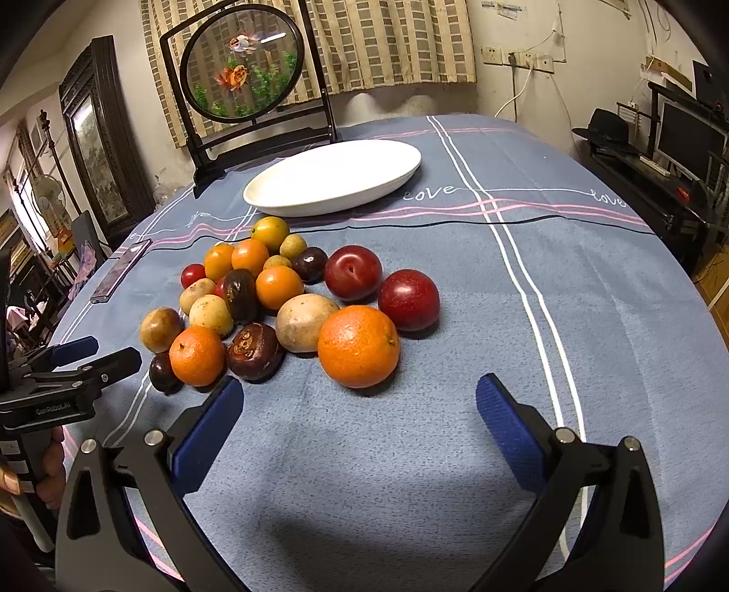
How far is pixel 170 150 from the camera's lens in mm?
1149

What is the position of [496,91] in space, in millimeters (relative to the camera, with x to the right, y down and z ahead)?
(569, -860, 833)

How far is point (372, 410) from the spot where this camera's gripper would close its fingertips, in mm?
32

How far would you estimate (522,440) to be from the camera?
2.69 inches

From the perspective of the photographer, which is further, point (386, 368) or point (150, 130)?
point (150, 130)

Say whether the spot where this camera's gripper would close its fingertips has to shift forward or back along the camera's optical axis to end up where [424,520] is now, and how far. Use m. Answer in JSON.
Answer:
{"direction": "back", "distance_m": 0.032}

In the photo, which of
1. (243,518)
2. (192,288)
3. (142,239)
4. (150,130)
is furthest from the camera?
(150,130)

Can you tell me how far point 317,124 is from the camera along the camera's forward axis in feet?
3.502

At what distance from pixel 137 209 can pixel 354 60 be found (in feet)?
4.584

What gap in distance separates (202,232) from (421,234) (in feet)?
0.964

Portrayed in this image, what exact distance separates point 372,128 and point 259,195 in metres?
0.380

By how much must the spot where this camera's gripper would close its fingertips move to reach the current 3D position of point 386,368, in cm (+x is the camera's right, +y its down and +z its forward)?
(1.2, 0.0, 1.0)

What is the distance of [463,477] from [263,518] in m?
0.105

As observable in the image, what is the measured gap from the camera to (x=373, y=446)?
0.432 ft

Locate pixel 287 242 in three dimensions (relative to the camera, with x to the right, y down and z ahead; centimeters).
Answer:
(-7.0, -5.2, 25.5)

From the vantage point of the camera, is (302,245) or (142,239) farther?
(142,239)

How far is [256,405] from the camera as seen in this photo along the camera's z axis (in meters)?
0.159

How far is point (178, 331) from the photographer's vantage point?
0.214 metres

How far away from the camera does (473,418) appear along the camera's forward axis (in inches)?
5.11

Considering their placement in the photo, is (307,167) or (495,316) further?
(307,167)

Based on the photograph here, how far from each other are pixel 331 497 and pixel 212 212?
46.1cm

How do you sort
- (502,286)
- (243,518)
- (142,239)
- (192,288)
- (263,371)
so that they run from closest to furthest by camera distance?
(243,518) → (263,371) → (502,286) → (192,288) → (142,239)

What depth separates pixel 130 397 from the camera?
0.574ft

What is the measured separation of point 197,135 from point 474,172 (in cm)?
63.8

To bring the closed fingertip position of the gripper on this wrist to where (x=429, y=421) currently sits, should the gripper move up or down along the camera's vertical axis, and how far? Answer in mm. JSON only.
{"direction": "down", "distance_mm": 30}

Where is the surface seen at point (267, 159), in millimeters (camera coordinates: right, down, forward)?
(-229, -337, 598)

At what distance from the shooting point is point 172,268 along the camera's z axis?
315 mm
